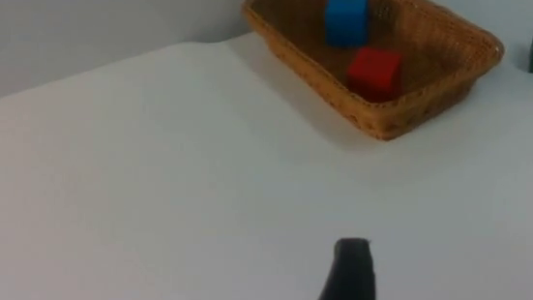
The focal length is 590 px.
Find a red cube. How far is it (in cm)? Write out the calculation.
Location: (374, 71)
Opposite edges: (347, 74), (400, 75)
Size in the image = √((400 − 347)² + (75 − 74)²) = 53 px
Real size ≈ 5.9 cm
Distance from the camera = focal length × real size ÷ size in the image = 590 × 5.9 ÷ 53 = 65.7 cm
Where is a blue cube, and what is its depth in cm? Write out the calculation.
Location: (346, 8)
Opposite edges: (325, 19), (367, 19)
Size in the image = 367 − 325 = 42 px
Real size ≈ 5.1 cm
Distance from the camera = focal length × real size ÷ size in the image = 590 × 5.1 ÷ 42 = 71.6 cm
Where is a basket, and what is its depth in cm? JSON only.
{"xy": [446, 51], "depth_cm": 70.4}
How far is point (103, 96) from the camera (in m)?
0.722
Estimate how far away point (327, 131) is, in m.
0.652
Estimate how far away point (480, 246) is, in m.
0.527
